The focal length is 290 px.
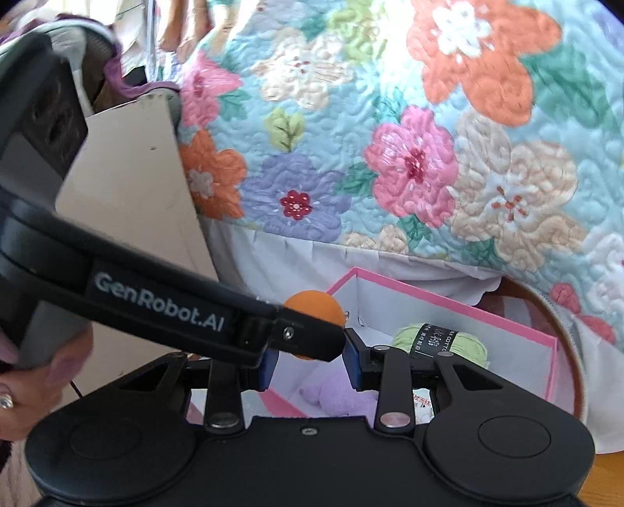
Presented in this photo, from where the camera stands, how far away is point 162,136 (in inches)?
12.86

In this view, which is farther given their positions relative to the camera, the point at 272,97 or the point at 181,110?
the point at 181,110

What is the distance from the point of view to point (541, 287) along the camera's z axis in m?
0.256

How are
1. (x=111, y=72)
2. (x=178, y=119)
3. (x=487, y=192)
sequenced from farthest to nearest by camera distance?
(x=178, y=119) → (x=111, y=72) → (x=487, y=192)

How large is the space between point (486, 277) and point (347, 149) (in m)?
0.261

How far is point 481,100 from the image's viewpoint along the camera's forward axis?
19.3 centimetres

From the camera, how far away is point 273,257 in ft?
1.584

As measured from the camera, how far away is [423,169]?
0.320 m

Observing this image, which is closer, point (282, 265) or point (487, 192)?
point (487, 192)

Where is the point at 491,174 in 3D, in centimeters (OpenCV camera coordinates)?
(17.4, -8.9, 23.0)

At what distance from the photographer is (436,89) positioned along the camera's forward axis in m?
0.239

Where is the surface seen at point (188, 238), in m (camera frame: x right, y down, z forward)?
(-0.185, -0.043, 0.412)

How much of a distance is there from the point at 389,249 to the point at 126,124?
1.327 feet

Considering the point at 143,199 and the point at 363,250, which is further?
the point at 363,250

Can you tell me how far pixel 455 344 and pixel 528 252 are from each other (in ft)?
0.423

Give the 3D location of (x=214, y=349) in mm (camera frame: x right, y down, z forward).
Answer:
(-26, 23, 74)

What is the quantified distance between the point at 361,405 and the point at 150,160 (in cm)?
40.5

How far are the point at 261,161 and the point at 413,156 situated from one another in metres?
0.214

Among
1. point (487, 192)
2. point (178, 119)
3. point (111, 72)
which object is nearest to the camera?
point (487, 192)

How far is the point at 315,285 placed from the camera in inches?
18.58

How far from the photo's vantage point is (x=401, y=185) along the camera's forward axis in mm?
370

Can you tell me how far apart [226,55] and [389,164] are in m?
0.331

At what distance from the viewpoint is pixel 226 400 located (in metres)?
0.064
